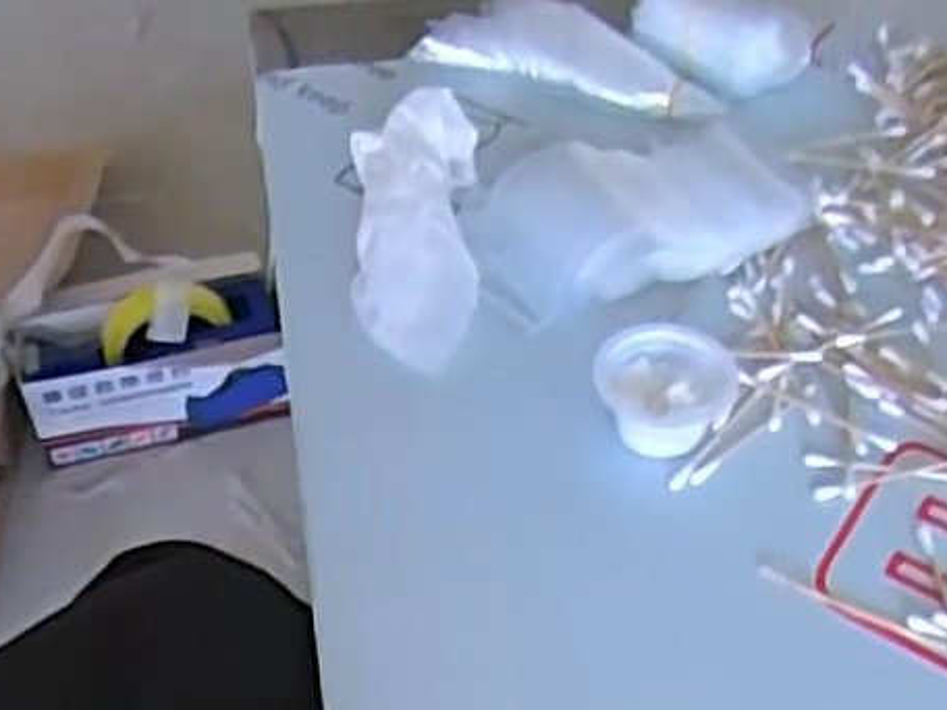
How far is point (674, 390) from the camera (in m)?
0.494
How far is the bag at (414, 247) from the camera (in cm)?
56.6
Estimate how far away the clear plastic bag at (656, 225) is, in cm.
57.5
